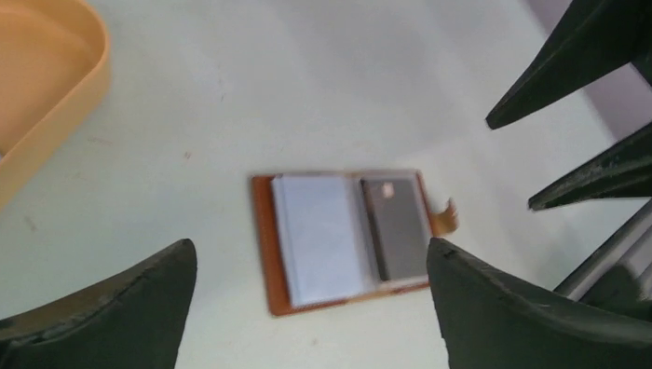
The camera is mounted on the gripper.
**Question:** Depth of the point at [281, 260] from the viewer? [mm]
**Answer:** Around 282 millimeters.

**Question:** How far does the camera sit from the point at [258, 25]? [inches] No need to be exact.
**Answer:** I'd estimate 14 inches.

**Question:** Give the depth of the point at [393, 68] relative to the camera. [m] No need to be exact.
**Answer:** It's 0.41 meters away.

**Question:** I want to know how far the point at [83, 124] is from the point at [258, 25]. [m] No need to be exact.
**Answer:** My estimate is 0.17 meters.

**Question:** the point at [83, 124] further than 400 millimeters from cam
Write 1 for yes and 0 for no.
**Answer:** 0

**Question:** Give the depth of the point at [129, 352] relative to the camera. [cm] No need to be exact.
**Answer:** 9 centimeters from the camera.

